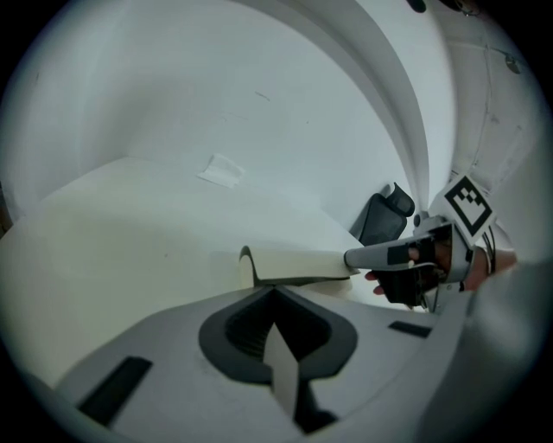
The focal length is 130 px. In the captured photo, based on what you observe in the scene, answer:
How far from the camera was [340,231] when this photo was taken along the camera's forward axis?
17.91 inches

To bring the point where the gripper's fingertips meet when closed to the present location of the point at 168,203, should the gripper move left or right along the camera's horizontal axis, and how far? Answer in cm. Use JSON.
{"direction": "left", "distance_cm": 18.8}

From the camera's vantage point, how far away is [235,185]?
37.7 centimetres

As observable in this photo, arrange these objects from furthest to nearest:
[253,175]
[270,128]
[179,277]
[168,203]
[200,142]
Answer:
[253,175] > [270,128] > [200,142] > [168,203] > [179,277]

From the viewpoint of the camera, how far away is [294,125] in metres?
0.376

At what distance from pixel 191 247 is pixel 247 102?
1.317ft

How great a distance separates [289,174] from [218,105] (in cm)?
32.3

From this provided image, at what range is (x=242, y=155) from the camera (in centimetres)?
37.7

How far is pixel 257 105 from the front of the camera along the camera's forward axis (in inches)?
12.04

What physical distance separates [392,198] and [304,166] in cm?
77.4

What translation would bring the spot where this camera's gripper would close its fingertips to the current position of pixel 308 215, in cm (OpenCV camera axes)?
(10.8, -7.6, 34.6)

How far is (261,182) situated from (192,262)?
380 millimetres

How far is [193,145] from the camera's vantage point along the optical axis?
30.7cm

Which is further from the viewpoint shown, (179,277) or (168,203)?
(168,203)

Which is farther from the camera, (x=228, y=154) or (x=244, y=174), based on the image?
(x=244, y=174)

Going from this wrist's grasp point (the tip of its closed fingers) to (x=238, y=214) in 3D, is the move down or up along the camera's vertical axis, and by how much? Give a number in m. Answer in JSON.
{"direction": "up", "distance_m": 0.068}

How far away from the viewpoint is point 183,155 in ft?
1.017

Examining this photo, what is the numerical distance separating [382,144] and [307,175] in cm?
53.5

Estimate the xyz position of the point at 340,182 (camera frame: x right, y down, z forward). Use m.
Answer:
(0.322, -0.191, 0.597)

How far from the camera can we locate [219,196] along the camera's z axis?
0.280 m

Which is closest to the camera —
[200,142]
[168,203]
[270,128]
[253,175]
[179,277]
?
[179,277]

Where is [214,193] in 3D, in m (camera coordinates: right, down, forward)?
(-0.143, -0.065, 0.283)

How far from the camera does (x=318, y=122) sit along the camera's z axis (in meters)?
0.391

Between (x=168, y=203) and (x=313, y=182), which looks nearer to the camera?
(x=168, y=203)

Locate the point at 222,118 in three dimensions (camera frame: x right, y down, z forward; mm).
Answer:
(-152, -291, 295)

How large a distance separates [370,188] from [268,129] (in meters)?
0.731

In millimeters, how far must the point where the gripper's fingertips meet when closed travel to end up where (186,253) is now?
113
